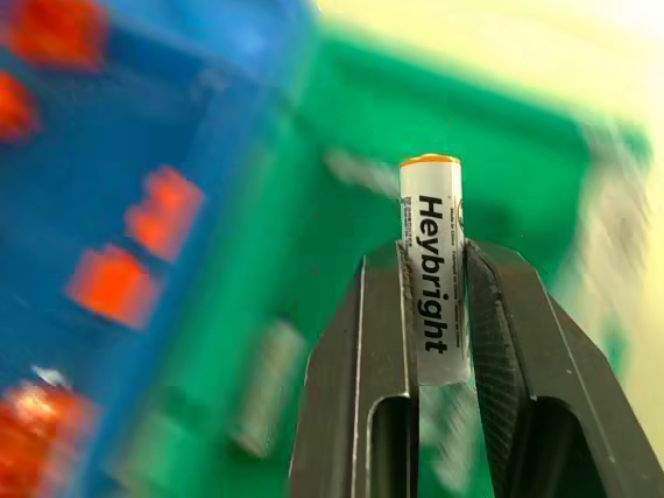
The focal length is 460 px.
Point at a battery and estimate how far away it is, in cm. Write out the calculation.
Position in the image: (431, 176)
Opposite edges: (429, 154), (440, 383)
Size in the image = √((440 − 429)² + (383 − 154)²) = 229 px
Physical size ≈ 4.6 cm
Depth = focal length × physical size / size in the image = 460 × 4.6 / 229 = 9.2 cm
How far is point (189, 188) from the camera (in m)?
0.197
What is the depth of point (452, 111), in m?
0.168
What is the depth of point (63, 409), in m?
0.158
